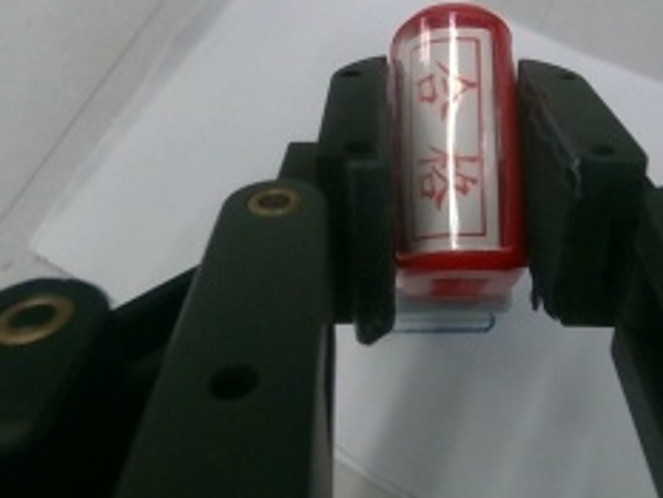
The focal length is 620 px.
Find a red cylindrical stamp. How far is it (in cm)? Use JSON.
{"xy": [462, 254], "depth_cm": 9.9}
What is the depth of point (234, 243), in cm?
7.1
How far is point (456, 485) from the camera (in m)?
0.12
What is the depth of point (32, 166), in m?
0.15
